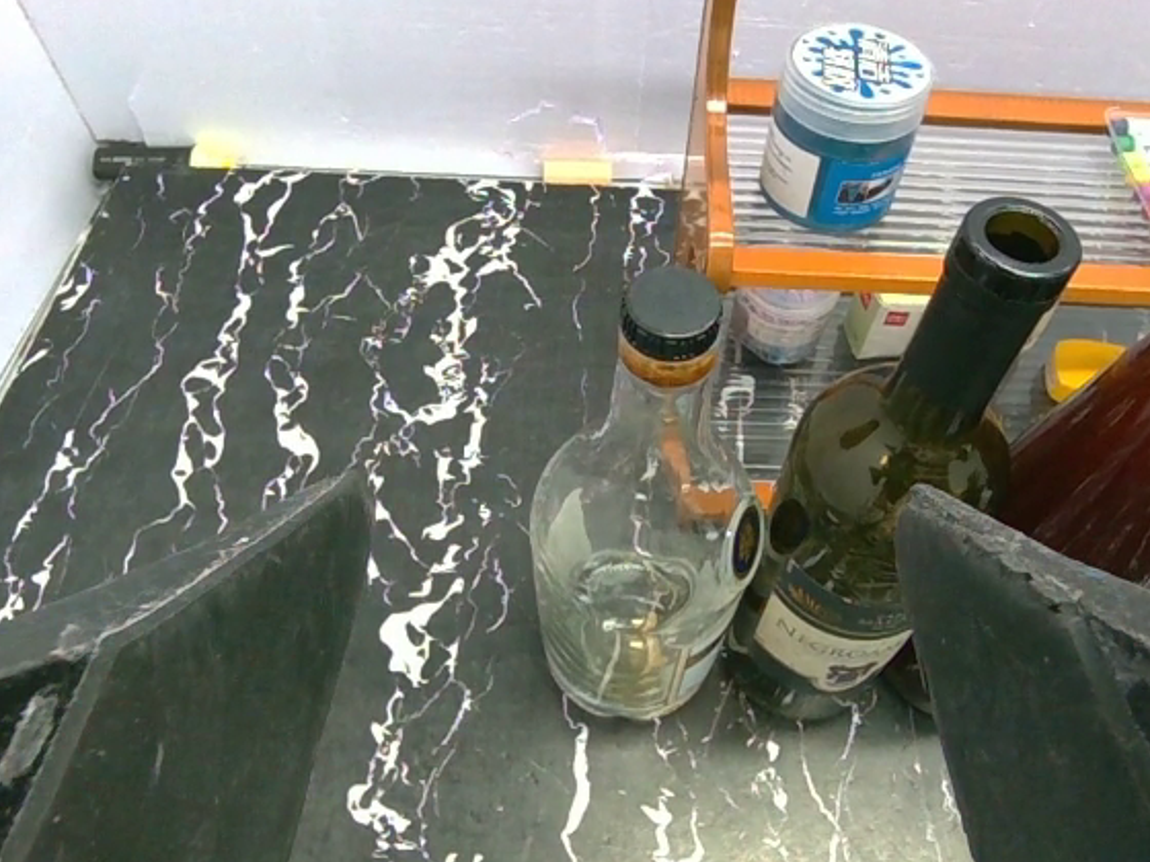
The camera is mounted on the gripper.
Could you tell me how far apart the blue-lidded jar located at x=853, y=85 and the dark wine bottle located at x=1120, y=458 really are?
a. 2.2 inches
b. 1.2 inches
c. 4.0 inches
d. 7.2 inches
d
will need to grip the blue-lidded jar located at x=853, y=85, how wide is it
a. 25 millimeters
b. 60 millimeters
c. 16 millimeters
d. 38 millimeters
b
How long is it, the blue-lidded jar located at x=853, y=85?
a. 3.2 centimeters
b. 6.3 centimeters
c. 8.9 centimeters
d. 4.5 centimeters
c
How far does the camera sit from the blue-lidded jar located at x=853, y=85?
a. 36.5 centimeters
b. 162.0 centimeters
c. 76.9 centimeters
a
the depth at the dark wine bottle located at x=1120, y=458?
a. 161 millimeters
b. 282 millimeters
b
